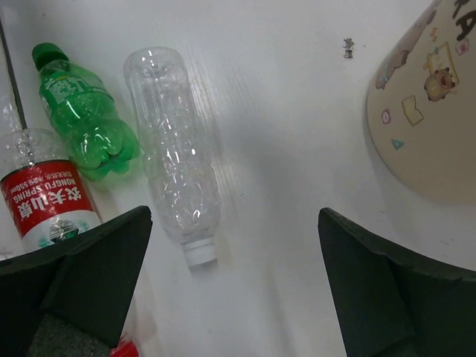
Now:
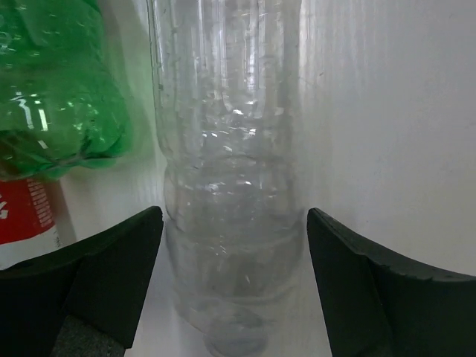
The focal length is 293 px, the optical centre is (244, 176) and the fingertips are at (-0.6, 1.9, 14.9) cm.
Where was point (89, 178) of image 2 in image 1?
[111, 187]
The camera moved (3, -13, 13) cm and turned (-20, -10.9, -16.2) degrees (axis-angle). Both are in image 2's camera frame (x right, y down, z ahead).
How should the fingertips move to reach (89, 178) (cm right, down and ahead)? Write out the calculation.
In image 1: (111, 187)
Lens distortion: small
Corrected for the turn = (111, 187) rotated by (20, 10.9, 16.2) degrees = (183, 55)
Disparity in y = 55 − 178 = -123 px
Pixels from centre = 55 − 176 = -121 px
Depth = (focal length × move down − pixels from centre × move ahead) / disparity = (293 × (-13) − (-121) × 13) / (-123) = (-3809 − (-1573)) / (-123) = -2236 / (-123) = 18.2 cm
Right of the camera = (x − centre x) × depth / focal length = (89 − 244) × 18.2 / 293 = -9.6 cm
Down from the camera = (y − centre y) × depth / focal length = (178 − 176) × 18.2 / 293 = 0.1 cm
From the fingertips = (right, down, depth) − fingertips = (-9.6, 0.1, 18.2) − (-0.6, 1.9, 14.9) = (-9.0, -1.8, 3.3) cm
Would closing now pinch that exact spot? no
